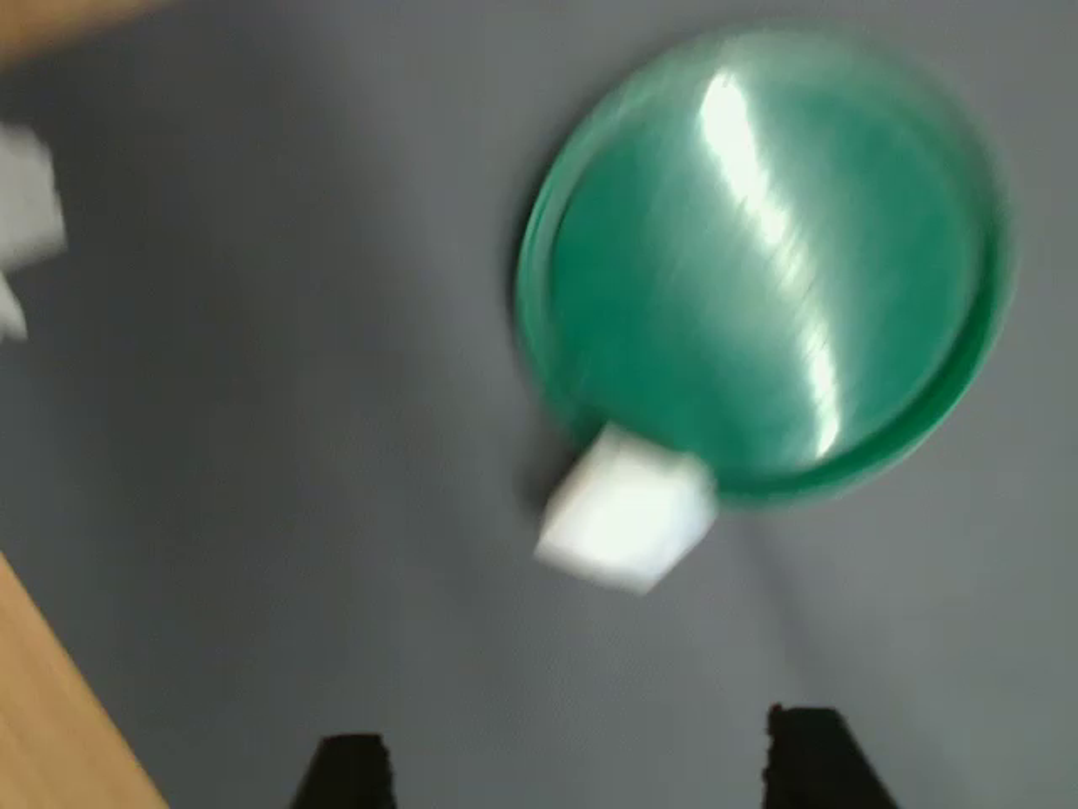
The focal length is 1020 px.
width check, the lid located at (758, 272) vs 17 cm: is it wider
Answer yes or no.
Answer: No.
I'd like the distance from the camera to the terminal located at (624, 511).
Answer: The camera is 18.5 cm from the terminal located at (624, 511).
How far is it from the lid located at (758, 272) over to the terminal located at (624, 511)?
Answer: Somewhere around 4.9 cm.
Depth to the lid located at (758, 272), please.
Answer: Its depth is about 18.4 cm.
